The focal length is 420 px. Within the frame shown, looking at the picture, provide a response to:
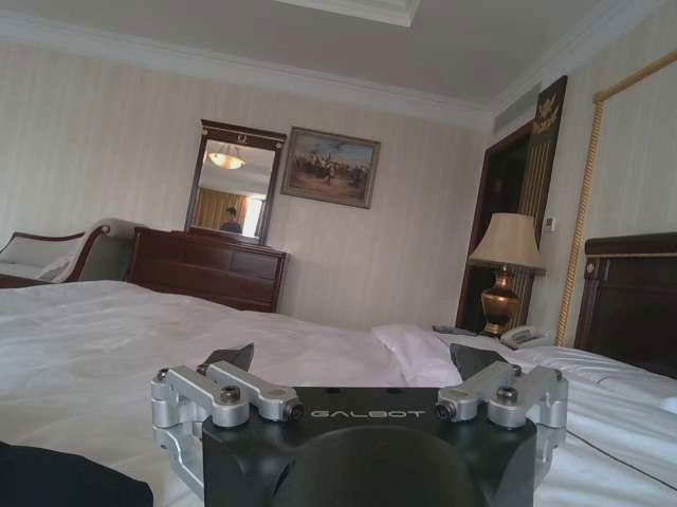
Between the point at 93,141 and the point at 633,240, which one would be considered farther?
the point at 93,141

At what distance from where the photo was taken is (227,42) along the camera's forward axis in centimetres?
336.2

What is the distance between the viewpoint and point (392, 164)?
3712mm

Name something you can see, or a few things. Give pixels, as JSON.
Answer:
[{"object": "clothes", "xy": [63, 477]}]

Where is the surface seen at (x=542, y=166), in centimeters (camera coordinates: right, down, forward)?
(133.2, -58.0, 263.1)

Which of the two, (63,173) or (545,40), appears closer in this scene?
(545,40)

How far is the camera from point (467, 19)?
8.458 feet

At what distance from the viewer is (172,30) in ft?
10.821

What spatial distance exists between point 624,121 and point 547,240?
0.746 m

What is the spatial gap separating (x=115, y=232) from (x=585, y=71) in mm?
3189

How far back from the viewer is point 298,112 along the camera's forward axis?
3675 mm

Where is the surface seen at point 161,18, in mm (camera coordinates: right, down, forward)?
(-1330, -1845, 3166)

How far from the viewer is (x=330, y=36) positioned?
3024 mm

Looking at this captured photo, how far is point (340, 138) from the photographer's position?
12.083 ft

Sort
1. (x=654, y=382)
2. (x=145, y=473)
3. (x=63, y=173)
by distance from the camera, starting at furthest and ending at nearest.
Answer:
(x=63, y=173), (x=654, y=382), (x=145, y=473)

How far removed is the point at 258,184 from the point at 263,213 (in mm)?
265

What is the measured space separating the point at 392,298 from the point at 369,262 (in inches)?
15.04

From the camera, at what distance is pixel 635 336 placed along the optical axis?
1.619m
